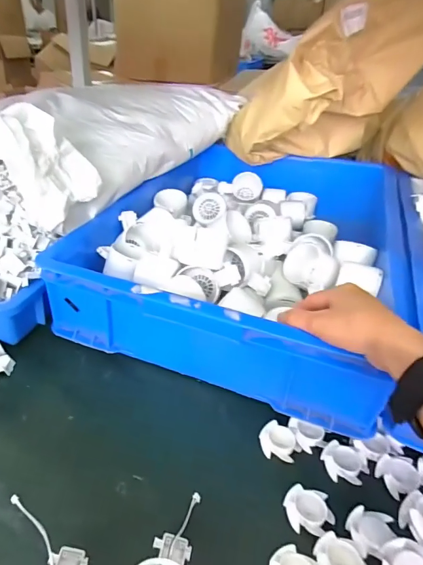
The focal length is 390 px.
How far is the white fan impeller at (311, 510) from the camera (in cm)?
35.4
